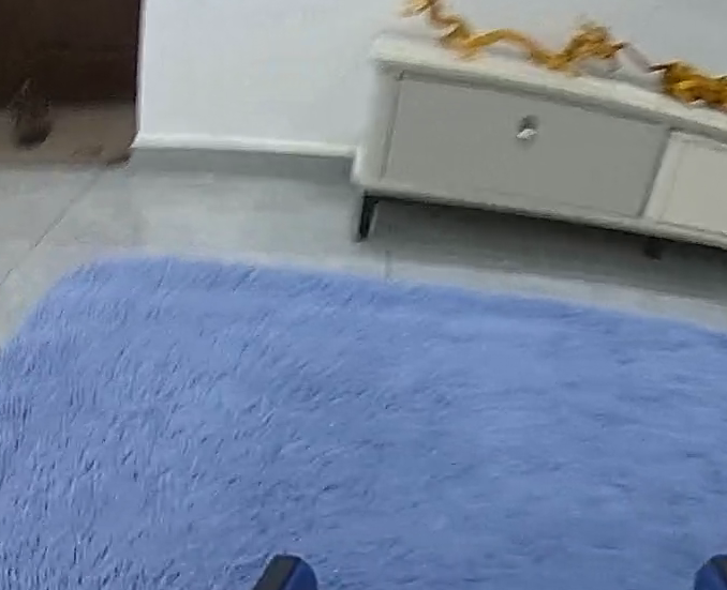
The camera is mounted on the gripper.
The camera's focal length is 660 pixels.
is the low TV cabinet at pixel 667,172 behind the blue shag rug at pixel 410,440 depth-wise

Yes.

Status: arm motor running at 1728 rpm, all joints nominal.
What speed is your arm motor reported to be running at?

1728 rpm

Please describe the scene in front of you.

You are looking down at a fluffy blue rug on a grey tiled floor, with the tips of your gripper at the bottom edge. Beyond the rug, a low pale cabinet on dark legs stands against a white wall, with golden decorations on top. A dark brown area is visible in the upper left corner.

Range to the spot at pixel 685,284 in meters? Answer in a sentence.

Looking through the camera, the spot at pixel 685,284 is about 1.46 metres away.

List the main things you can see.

Rug, cabinet, golden decorations, tiled floor, white wall, gripper tips

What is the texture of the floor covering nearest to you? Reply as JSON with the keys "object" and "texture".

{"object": "rug", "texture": "shaggy"}

